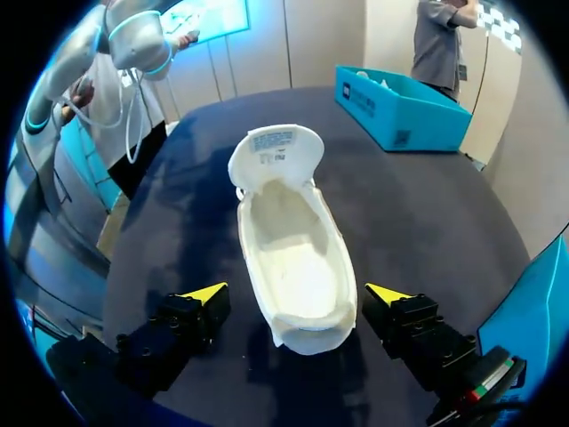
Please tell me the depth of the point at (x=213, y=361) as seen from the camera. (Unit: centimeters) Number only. 16.4
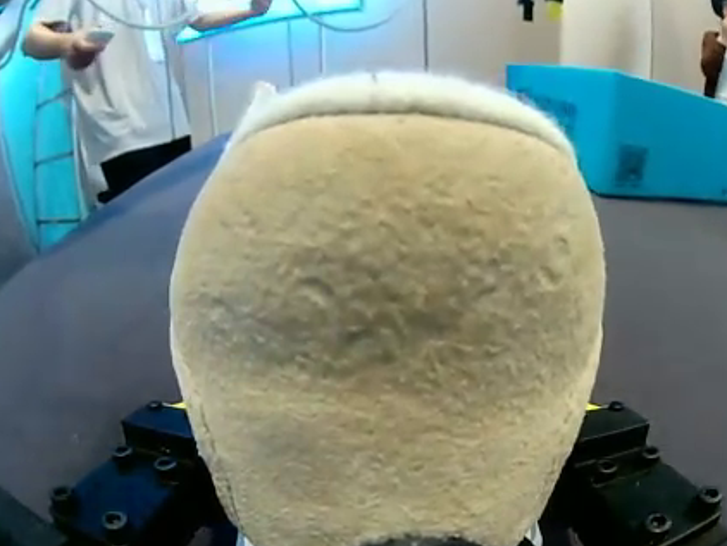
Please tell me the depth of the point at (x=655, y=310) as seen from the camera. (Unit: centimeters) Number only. 16.9
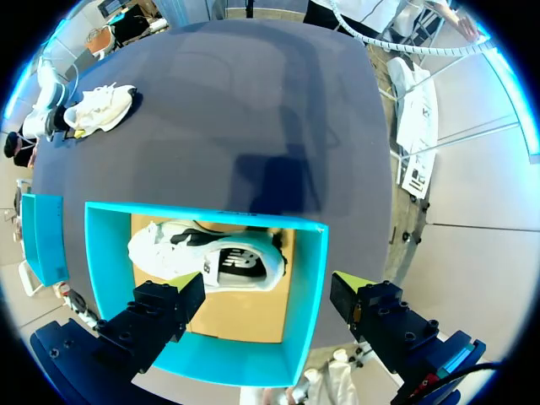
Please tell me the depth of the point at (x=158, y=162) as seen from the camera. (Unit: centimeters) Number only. 32.0
